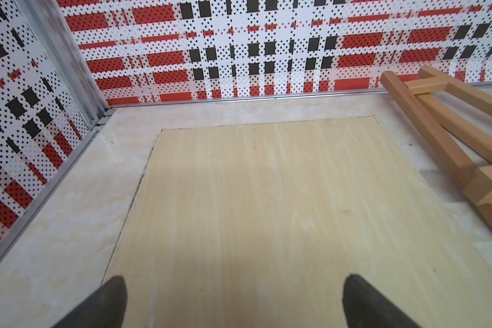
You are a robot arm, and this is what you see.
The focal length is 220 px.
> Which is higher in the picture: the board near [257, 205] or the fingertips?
The board near [257, 205].
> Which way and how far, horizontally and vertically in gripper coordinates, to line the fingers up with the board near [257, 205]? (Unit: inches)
0.9 in to the right, then 2.0 in down.
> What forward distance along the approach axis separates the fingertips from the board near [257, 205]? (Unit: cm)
12.1 cm.
